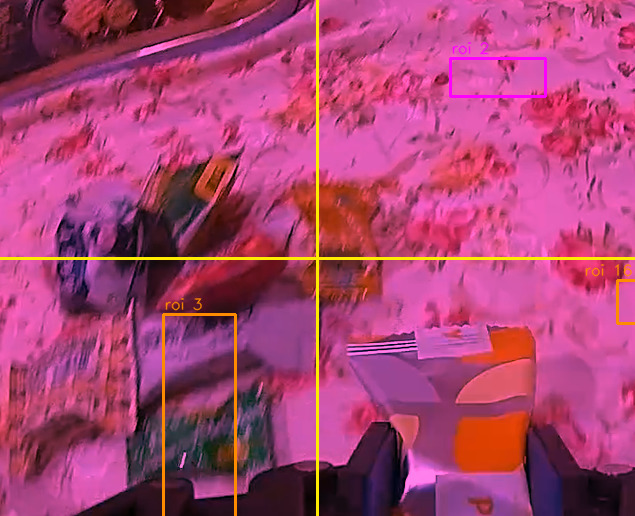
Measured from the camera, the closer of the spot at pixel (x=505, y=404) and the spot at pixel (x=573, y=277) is the spot at pixel (x=505, y=404).
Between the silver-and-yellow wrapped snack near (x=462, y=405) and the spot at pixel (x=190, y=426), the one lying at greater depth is the spot at pixel (x=190, y=426).
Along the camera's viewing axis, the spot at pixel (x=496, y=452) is 5.1 inches out.
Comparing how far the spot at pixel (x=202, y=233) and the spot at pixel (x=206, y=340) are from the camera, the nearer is the spot at pixel (x=206, y=340).
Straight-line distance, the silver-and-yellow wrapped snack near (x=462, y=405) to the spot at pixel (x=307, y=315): 4.1 inches.
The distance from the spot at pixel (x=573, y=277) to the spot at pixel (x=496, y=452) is 4.4 inches.
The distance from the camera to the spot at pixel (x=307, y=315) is 9.3 inches.
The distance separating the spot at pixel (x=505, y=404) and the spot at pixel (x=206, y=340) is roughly 4.8 inches.
